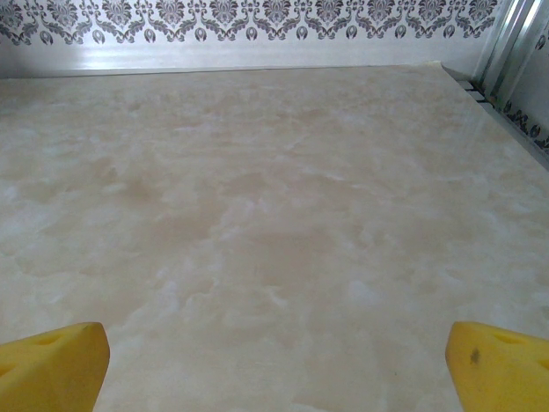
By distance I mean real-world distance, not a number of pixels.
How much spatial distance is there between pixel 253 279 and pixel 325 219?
0.070 metres

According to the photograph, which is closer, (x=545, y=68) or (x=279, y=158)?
(x=279, y=158)

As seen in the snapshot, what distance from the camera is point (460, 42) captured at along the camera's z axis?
42.3 centimetres

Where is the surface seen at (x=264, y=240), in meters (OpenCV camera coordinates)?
(-0.007, 0.024, 0.234)

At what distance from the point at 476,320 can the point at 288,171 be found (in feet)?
0.551

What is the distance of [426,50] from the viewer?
427 millimetres

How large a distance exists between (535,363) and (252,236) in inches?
7.17

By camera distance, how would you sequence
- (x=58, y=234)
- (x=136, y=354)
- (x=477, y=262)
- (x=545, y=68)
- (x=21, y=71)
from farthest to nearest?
1. (x=21, y=71)
2. (x=545, y=68)
3. (x=58, y=234)
4. (x=477, y=262)
5. (x=136, y=354)

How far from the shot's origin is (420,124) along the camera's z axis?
1.101ft

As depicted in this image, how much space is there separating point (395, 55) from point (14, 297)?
1.485ft

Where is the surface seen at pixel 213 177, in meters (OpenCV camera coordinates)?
(-0.050, -0.023, 0.281)

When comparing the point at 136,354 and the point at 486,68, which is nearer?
the point at 136,354

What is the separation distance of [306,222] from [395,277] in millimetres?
70

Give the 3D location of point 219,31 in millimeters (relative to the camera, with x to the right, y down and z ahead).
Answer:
(-64, -205, 401)

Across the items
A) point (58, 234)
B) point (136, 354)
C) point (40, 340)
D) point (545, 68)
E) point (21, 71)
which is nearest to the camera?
point (40, 340)

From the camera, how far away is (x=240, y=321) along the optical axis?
192 mm

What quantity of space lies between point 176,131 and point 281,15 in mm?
191

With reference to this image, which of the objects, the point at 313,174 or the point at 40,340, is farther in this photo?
the point at 313,174

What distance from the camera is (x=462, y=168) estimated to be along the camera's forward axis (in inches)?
11.28

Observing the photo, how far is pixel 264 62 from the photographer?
0.428 m

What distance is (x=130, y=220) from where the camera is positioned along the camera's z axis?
248 mm

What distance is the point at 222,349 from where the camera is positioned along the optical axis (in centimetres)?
18.1

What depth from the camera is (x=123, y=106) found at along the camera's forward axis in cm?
36.6
